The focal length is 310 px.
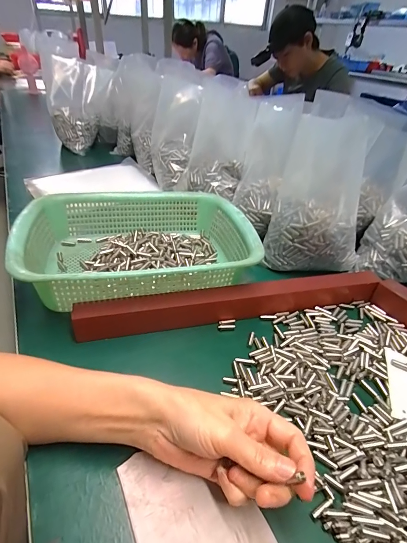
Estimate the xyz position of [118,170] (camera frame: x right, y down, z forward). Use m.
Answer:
(-0.199, -0.236, 0.722)

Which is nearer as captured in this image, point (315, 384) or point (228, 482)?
point (228, 482)

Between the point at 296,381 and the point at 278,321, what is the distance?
0.09 m

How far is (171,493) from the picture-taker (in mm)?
237

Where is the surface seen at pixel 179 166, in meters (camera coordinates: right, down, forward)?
(-0.052, -0.228, 0.674)

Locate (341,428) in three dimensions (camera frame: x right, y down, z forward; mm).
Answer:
(124, 142, 280)

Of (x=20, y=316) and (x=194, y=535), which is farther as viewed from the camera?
(x=20, y=316)

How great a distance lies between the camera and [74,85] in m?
0.82

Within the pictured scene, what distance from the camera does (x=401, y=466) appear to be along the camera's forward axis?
249 millimetres

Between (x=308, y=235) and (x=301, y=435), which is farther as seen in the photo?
(x=308, y=235)

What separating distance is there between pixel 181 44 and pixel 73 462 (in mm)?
2422

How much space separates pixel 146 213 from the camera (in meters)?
0.52

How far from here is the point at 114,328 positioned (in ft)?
1.14

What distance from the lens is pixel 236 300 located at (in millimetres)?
376

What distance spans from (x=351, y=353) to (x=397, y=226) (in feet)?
0.71

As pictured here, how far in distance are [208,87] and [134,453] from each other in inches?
24.63

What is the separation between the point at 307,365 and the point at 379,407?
0.08m

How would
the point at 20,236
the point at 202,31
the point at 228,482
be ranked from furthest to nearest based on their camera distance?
the point at 202,31 > the point at 20,236 > the point at 228,482

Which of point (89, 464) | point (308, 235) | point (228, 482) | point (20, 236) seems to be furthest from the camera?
point (308, 235)

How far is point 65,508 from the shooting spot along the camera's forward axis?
0.741ft

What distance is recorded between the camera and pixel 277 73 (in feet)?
4.45

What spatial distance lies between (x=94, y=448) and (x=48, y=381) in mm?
70

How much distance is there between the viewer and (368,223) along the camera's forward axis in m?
0.51
